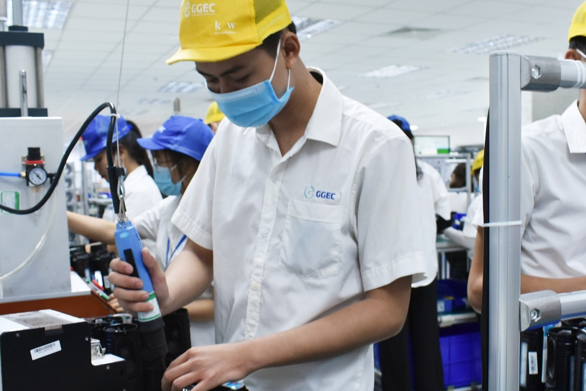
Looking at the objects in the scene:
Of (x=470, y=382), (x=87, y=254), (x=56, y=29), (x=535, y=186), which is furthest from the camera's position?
(x=56, y=29)

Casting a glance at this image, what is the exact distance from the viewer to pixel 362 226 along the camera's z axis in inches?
53.6

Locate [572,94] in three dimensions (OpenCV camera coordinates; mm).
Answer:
(2077, -757, 4786)

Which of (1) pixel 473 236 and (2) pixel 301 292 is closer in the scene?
(2) pixel 301 292

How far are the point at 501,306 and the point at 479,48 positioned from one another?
28.1 ft

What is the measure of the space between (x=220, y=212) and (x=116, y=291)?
0.39 m

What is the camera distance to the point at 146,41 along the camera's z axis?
7878 millimetres

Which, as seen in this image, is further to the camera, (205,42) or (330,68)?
(330,68)

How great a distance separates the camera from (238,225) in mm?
1506

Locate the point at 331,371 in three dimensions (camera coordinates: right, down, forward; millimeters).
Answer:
(82, 383, 1409)

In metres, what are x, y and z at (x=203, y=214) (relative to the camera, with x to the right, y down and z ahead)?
(-0.21, 0.05, 1.63)

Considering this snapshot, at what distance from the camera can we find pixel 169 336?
1.63 metres

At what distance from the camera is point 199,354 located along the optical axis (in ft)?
3.85

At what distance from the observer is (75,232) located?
2.92 meters

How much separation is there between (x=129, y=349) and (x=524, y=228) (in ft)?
3.16

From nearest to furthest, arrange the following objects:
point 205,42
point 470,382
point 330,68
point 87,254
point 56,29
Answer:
1. point 205,42
2. point 87,254
3. point 470,382
4. point 56,29
5. point 330,68

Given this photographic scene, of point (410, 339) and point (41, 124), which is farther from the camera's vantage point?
point (410, 339)

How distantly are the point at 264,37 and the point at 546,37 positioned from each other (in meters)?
7.57

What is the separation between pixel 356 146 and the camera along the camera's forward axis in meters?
1.39

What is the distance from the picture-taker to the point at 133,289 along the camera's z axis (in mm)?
1207

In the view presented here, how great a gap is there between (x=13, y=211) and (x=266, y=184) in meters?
0.58

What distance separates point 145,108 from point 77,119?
167 cm

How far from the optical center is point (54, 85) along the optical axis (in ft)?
34.3
